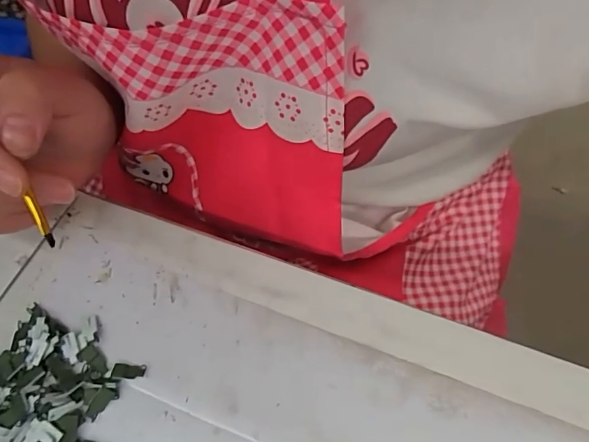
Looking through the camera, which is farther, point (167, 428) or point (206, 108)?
point (206, 108)

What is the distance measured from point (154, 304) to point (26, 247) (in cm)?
7.9

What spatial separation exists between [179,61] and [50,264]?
12.6 cm

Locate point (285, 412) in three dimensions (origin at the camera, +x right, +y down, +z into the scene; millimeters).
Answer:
(-4, 81, 198)

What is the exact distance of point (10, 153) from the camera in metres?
0.18

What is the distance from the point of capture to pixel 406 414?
7.60 inches

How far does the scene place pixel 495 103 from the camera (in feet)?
0.59

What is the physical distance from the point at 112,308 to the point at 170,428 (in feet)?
0.21

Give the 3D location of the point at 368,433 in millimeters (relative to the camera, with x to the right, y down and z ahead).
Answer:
(30, 87, 191)

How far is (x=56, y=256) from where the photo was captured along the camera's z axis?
0.24 m

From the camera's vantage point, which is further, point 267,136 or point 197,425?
point 267,136

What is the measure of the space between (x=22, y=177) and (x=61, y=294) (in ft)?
0.23

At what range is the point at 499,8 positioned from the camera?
0.17 m

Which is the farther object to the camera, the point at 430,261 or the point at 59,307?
the point at 430,261

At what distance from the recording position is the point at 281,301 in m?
0.22

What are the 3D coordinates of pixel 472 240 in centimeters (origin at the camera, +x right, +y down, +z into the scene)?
(14.6, 1.6, 38.3)

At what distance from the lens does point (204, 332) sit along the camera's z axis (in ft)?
0.71

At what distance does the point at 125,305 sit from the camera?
0.23 metres

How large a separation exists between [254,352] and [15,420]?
0.345 feet

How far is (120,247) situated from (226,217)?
0.214ft

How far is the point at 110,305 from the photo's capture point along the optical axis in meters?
0.23

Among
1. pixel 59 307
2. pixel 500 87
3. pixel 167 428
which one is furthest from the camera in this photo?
pixel 59 307

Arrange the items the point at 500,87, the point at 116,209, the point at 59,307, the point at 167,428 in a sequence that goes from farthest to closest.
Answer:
1. the point at 116,209
2. the point at 59,307
3. the point at 167,428
4. the point at 500,87
